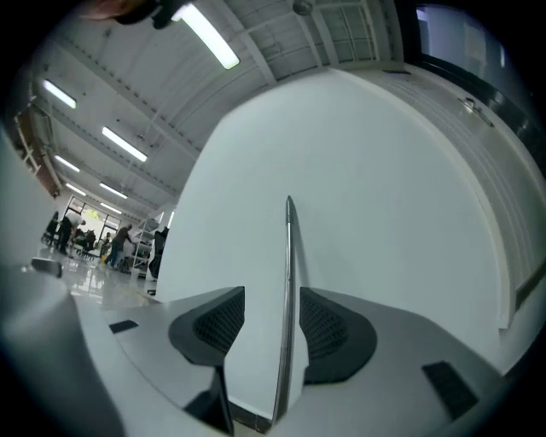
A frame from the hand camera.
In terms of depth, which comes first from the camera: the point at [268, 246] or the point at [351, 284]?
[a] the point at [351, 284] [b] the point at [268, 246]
[a]
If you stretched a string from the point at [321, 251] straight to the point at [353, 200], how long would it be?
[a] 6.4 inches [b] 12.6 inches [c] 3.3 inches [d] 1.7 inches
[a]
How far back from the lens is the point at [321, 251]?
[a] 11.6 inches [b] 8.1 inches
[a]
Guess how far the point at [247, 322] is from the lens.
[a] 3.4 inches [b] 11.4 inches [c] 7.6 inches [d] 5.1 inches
[b]
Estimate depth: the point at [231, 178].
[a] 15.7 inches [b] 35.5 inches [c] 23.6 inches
[c]
